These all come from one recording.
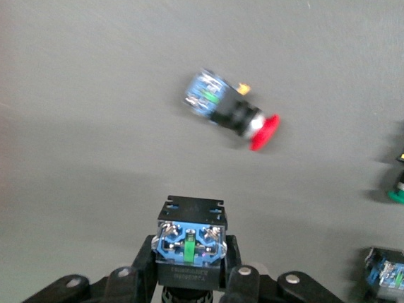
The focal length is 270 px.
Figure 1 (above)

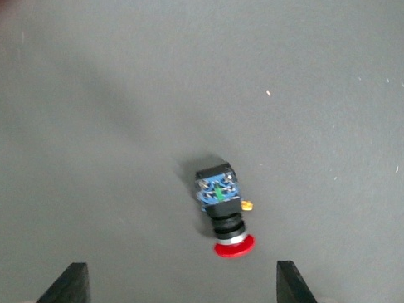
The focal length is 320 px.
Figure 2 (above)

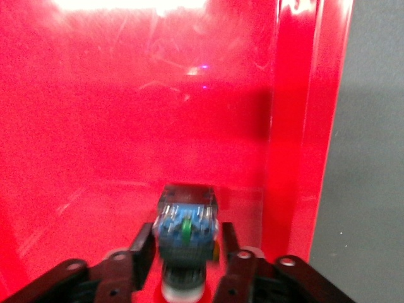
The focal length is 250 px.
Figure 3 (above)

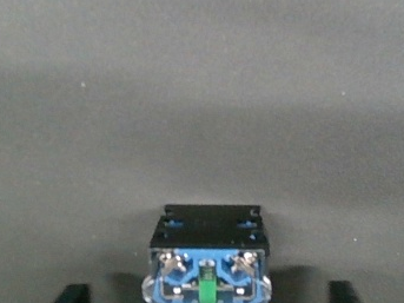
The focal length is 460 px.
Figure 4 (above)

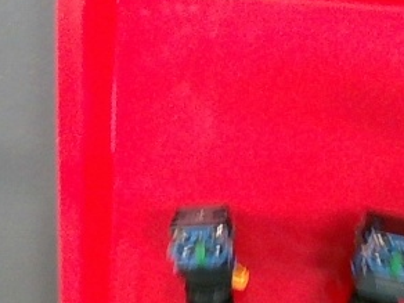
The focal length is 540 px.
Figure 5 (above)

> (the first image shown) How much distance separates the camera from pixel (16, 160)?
0.285 meters
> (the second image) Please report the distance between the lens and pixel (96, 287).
0.319 meters
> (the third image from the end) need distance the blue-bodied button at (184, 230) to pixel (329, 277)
0.140 meters
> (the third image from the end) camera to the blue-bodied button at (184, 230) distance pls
0.134 meters
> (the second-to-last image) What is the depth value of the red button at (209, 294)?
0.124 meters
